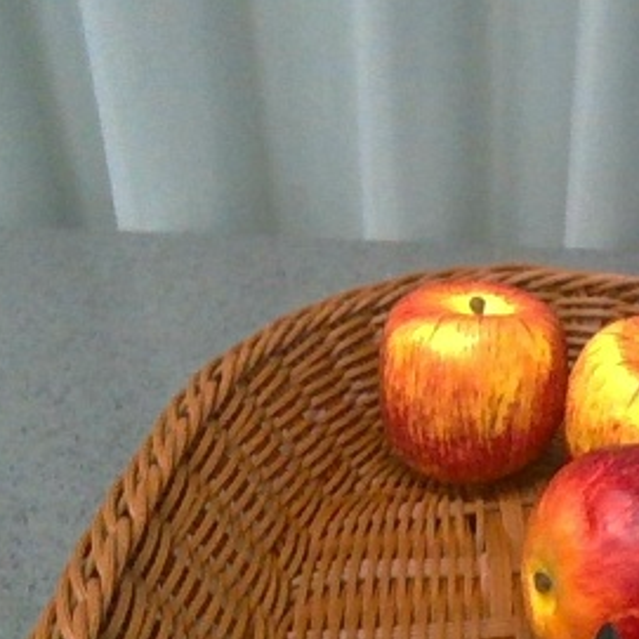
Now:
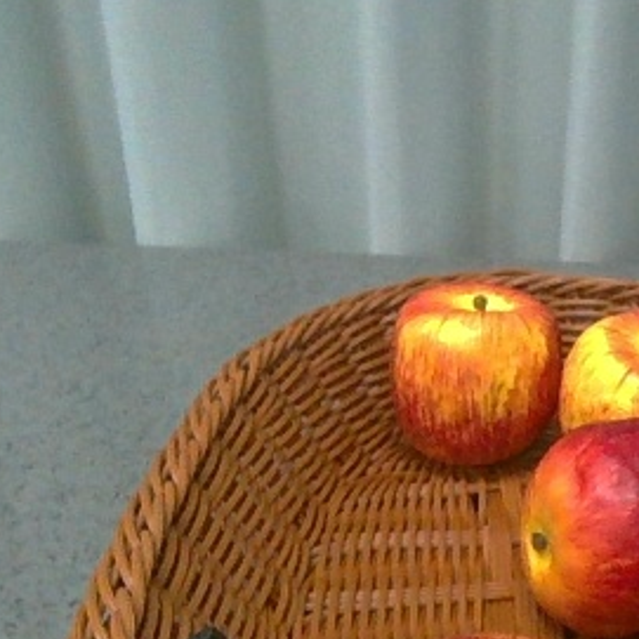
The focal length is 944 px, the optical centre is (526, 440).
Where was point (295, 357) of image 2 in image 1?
[274, 364]
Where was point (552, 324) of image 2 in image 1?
[557, 327]
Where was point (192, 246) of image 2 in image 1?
[175, 232]
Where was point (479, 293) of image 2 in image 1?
[477, 294]
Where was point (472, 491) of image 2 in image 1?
[469, 511]
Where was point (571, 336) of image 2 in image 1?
[578, 338]
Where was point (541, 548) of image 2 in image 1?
[544, 589]
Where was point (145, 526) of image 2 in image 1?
[94, 573]
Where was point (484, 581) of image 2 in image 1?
[481, 617]
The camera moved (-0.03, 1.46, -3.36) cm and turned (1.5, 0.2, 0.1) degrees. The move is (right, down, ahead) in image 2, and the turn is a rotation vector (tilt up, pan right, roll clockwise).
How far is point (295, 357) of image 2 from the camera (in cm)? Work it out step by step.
Match in image 1: (274, 364)
Lens distortion: small
With the camera's turn undone = (274, 364) rotated by (-1.5, -0.2, -0.1) degrees = (271, 389)
Shift in y = 389 - 357 = 32 px
Pixels from centre = 389 - 440 = -51 px
Depth = (focal length * move down - pixels from centre * move ahead) / shift = (944 * 1.46 - (-51) * (-3.36)) / 32 = (1378.24 - 171.36) / 32 = 1206.88 / 32 = 37.7 cm
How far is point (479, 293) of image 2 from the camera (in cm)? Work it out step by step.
Match in image 1: (477, 294)
Lens distortion: small
With the camera's turn undone = (477, 294) rotated by (-1.5, -0.2, -0.1) degrees = (474, 319)
Shift in y = 319 - 293 = 26 px
Pixels from centre = 319 - 440 = -121 px
Depth = (focal length * move down - pixels from centre * move ahead) / shift = (944 * 1.46 - (-121) * (-3.36)) / 26 = (1378.24 - 406.56) / 26 = 971.68 / 26 = 37.4 cm
